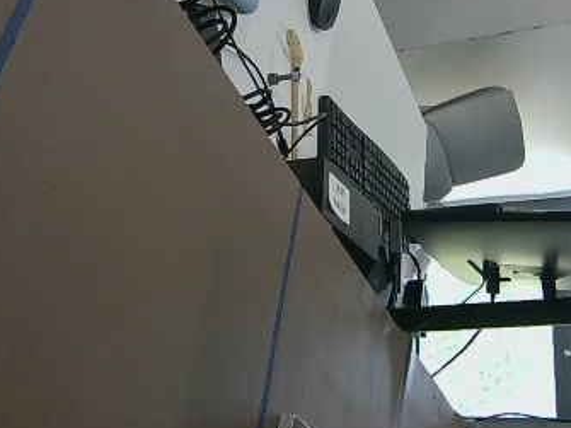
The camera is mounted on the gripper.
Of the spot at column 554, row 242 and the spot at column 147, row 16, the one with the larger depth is the spot at column 554, row 242.
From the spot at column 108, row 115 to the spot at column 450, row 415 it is 0.990 m.
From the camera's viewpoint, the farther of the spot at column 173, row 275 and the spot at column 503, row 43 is the spot at column 503, row 43.
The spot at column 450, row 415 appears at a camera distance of 1.348 m.
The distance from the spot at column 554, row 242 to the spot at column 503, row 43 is 1.402 m.
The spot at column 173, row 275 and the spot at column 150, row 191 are 0.066 m apart.
